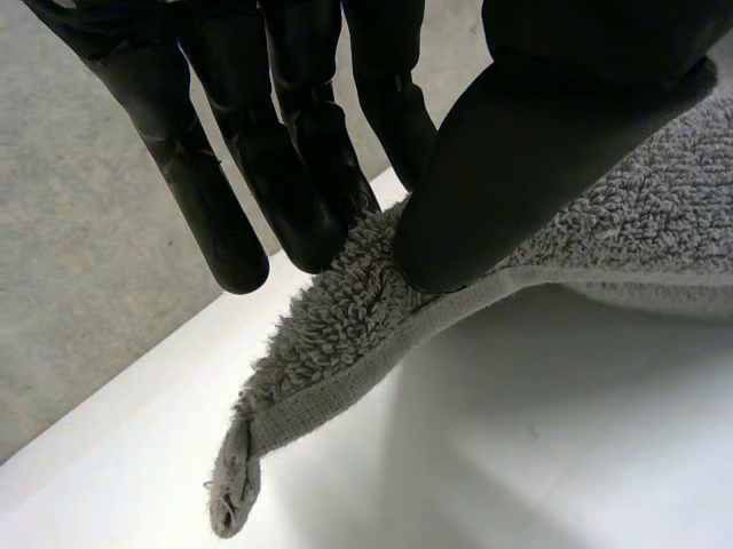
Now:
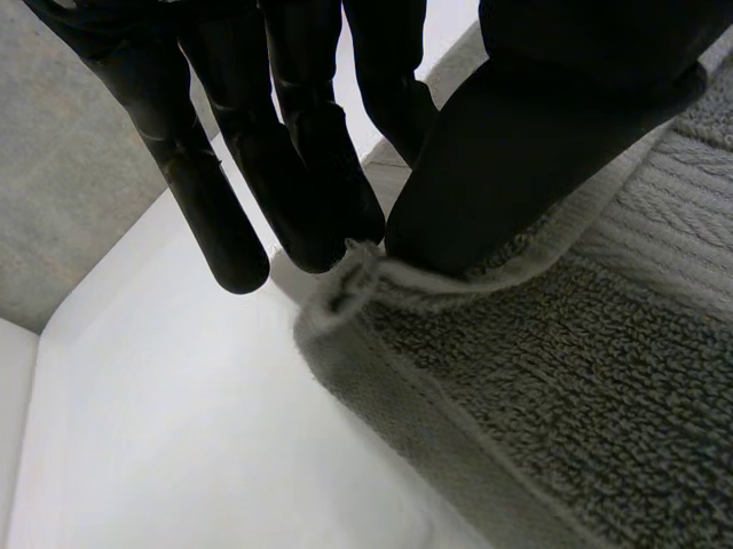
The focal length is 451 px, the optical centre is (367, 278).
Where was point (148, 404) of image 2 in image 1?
out of view
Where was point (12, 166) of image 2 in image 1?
[10, 313]
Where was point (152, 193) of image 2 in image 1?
[140, 350]
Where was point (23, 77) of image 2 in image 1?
[49, 238]
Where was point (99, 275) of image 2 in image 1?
[62, 430]
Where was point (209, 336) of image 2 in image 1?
[159, 528]
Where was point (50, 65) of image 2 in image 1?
[77, 230]
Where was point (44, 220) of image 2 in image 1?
[23, 367]
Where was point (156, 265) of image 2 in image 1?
[124, 430]
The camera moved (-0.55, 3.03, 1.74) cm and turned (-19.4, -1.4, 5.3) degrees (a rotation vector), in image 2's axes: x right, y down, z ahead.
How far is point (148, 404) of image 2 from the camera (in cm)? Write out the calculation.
Same point in image 1: out of view, so can't triangulate
Estimated depth ≈ 33.8 cm
